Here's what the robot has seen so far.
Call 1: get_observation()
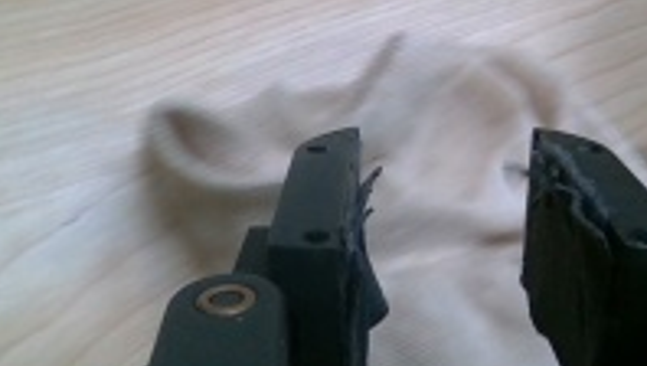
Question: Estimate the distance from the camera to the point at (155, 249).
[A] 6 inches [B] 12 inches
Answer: A

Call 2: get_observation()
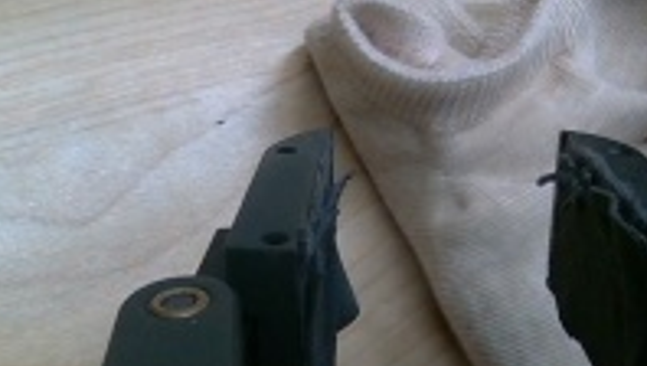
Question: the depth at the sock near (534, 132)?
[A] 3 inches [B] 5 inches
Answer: B

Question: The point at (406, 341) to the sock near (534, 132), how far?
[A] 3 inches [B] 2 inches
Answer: B

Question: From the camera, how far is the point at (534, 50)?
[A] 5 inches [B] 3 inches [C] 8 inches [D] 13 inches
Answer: A

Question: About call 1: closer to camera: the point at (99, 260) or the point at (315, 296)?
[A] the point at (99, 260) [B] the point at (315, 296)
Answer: B

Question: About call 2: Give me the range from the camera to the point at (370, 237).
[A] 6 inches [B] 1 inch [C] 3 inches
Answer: A

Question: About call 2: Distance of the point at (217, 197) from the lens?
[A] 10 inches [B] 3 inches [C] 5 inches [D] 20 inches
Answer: C

